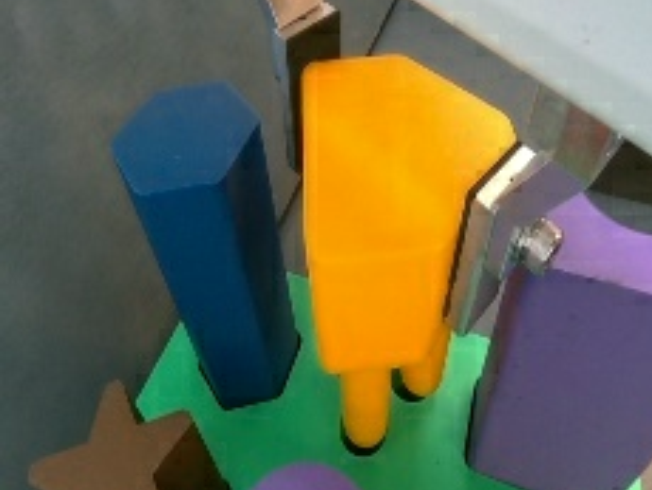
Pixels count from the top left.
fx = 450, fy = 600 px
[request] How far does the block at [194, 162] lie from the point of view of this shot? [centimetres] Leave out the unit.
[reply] 14.2
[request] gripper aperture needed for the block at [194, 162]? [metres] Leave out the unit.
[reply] 0.042
